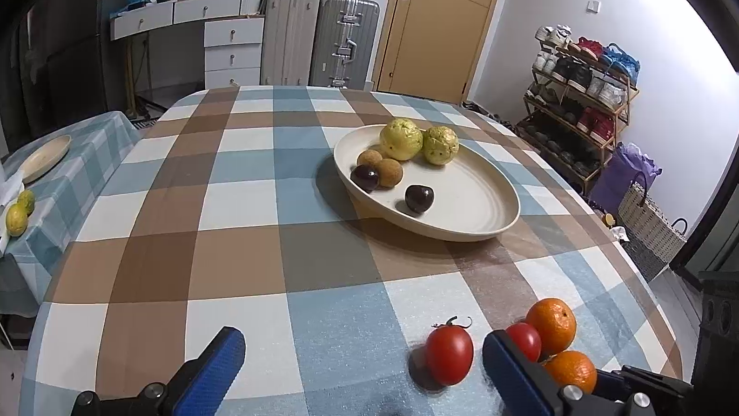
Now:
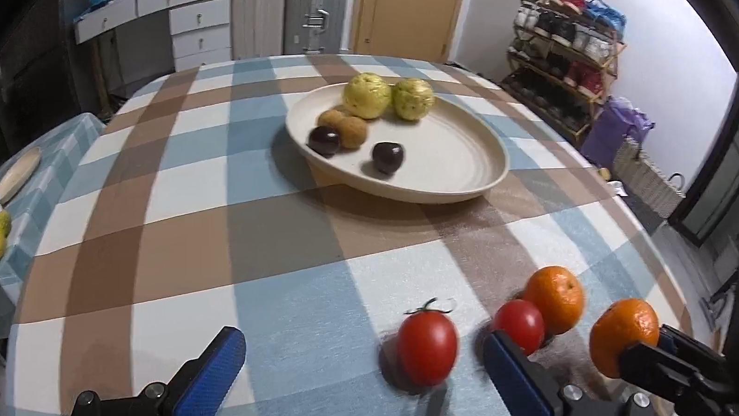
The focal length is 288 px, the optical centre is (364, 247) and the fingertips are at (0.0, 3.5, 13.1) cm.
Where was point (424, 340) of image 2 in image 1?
[448, 348]
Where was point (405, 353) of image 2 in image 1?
[432, 358]
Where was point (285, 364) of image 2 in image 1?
[331, 362]
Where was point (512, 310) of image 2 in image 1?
[516, 330]
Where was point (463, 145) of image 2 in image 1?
[481, 191]
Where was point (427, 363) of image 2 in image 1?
[450, 366]
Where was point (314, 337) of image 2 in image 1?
[356, 342]
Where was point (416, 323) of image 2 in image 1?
[442, 334]
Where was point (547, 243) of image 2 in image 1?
[548, 281]
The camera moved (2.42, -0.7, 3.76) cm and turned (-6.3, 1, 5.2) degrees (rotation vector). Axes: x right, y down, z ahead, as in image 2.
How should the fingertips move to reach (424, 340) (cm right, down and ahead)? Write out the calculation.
Match in image 1: (448, 348)
Lens distortion: too large to triangulate
Depth ~ 13.1 cm
Right of the camera ~ 2.9 cm
Down from the camera ~ 4.4 cm
Offset = (right, down, depth) - fingertips = (2.9, 4.4, 13.1) - (0.0, 3.5, 13.1) = (2.9, 0.9, 0.0) cm
Between the fingers? maybe
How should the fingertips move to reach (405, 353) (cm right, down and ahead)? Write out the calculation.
Match in image 1: (432, 358)
Lens distortion: small
With the camera's turn undone = (432, 358) rotated by (6.3, -1, -5.2) degrees = (433, 317)
Disparity in y = 317 - 353 = -36 px
Pixels from centre = 317 - 247 = 70 px
Depth = (focal length * move down - pixels from centre * move ahead) / disparity = (288 * (-0.7) - 70 * 3.76) / (-36) = (-201.6 - 263.2) / (-36) = -464.8 / (-36) = 12.9 cm
Right of the camera ~ 2.0 cm
Down from the camera ~ 5.0 cm
Offset = (right, down, depth) - fingertips = (2.0, 5.0, 12.9) - (0.0, 3.5, 13.1) = (2.0, 1.5, -0.2) cm
Between the fingers? maybe
